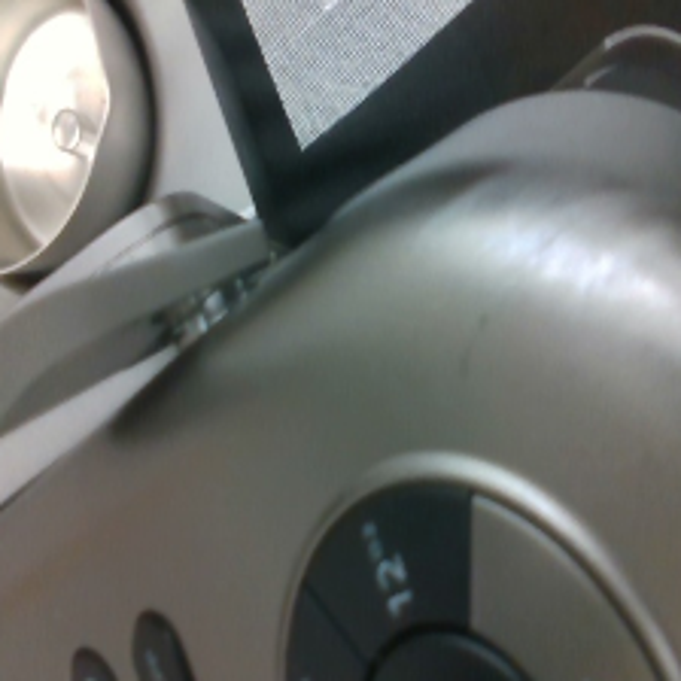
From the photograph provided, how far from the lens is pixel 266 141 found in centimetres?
45.2

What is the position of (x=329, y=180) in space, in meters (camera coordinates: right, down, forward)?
(-0.013, -0.065, 0.453)

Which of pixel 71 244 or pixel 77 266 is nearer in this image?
pixel 77 266

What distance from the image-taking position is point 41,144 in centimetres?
36.5

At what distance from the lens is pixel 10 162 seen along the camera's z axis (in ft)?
1.205

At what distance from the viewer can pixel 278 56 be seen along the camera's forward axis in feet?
1.487

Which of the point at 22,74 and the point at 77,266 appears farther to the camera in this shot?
the point at 22,74

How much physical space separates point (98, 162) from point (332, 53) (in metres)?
0.205

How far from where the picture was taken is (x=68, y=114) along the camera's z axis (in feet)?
1.183

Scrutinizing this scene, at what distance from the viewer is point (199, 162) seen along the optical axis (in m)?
0.322

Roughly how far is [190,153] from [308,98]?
14.5cm

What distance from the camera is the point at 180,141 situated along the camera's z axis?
0.322 metres

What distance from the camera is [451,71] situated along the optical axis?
1.475ft

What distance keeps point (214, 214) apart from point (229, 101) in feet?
0.625

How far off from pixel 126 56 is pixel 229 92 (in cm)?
10.4

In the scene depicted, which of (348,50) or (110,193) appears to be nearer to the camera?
(110,193)

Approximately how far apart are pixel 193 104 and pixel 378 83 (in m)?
0.159

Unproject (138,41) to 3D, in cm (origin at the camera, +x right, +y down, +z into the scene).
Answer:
(-9.1, -8.6, 32.2)

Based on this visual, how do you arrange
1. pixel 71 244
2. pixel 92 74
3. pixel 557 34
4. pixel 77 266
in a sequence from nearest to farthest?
pixel 77 266
pixel 71 244
pixel 92 74
pixel 557 34

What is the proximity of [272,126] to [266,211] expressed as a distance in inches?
3.39

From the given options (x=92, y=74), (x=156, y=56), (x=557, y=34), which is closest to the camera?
(x=156, y=56)

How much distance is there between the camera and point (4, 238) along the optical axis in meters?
0.358

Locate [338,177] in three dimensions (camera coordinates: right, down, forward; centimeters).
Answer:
(-0.8, -6.6, 45.3)
